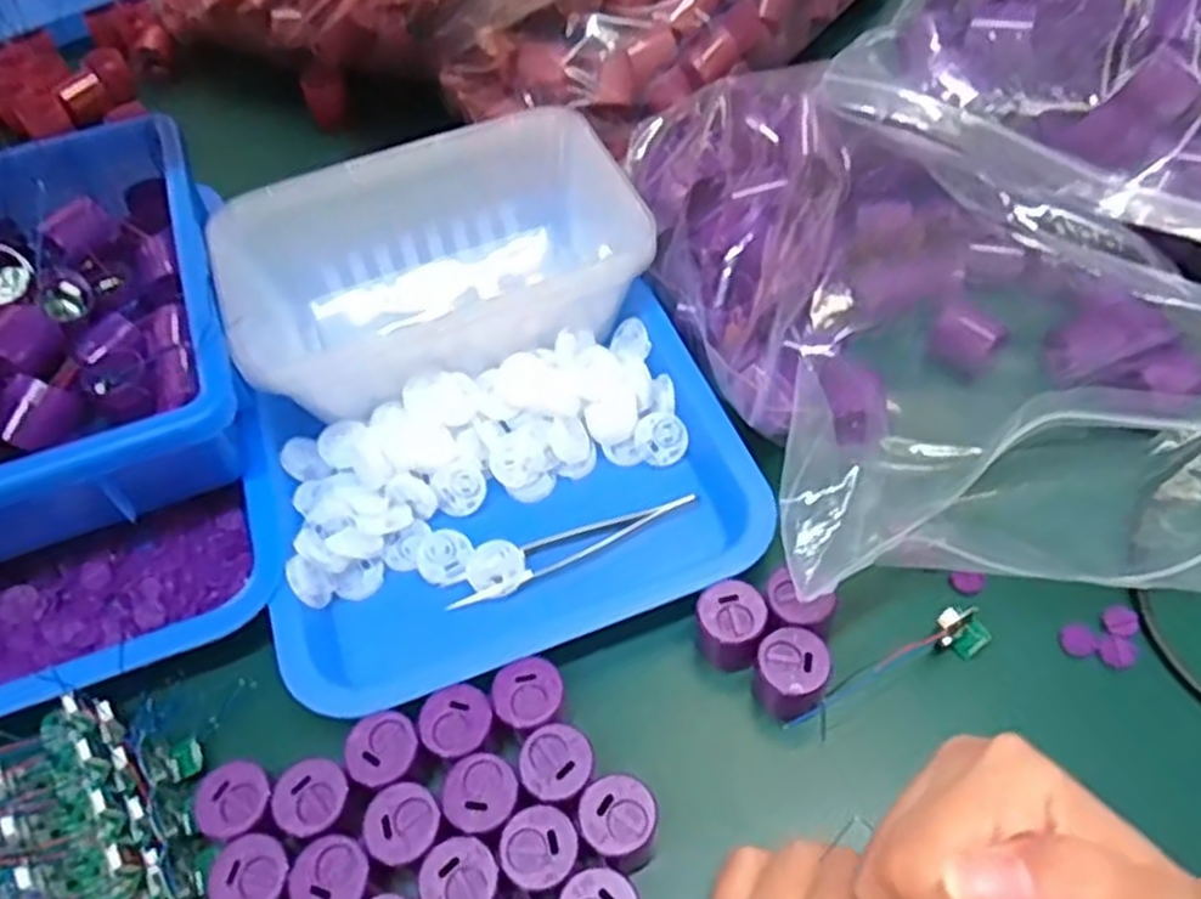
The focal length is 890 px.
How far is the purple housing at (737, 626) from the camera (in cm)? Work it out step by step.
Opposite edges: (732, 579), (732, 671)
Physical span ≈ 3.9 cm
Span in the image = 671 − 579 = 92 px
Distance from the camera = focal length × physical span ÷ span in the image = 890 × 3.9 ÷ 92 = 37.7 cm
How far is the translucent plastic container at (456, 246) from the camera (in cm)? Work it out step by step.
Opposite edges: (226, 340), (643, 199)
Physical span ≈ 24.3 cm
Span in the image = √((643 − 226)² + (340 − 199)²) = 440 px
Distance from the camera = focal length × physical span ÷ span in the image = 890 × 24.3 ÷ 440 = 49.2 cm
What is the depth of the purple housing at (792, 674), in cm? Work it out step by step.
Opposite edges: (788, 626), (788, 721)
Physical span ≈ 3.9 cm
Span in the image = 721 − 626 = 95 px
Distance from the camera = focal length × physical span ÷ span in the image = 890 × 3.9 ÷ 95 = 36.5 cm
